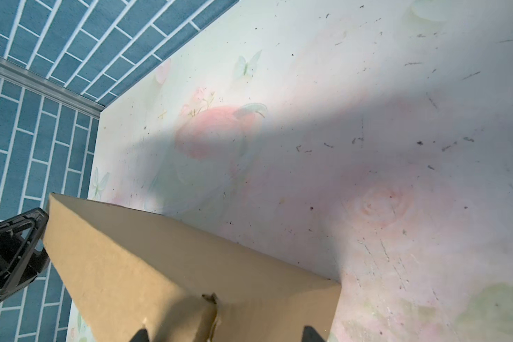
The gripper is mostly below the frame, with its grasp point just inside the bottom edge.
Can you see if the cardboard at pixel [143, 270] is left of the fingertips?
Answer: Yes.
How far ahead of the fingertips is the cardboard at pixel [143, 270], measured along the gripper's pointing direction? Answer in a sentence.
Answer: The axial distance from the jaws to the cardboard at pixel [143, 270] is 26 millimeters.
Determine, in the wrist camera frame, whether the TCP must shift up or down to point straight at the cardboard at pixel [143, 270]. Answer in a sentence.
Answer: Judging by the wrist camera, the tool tip reaches alignment with the cardboard at pixel [143, 270] by moving up.
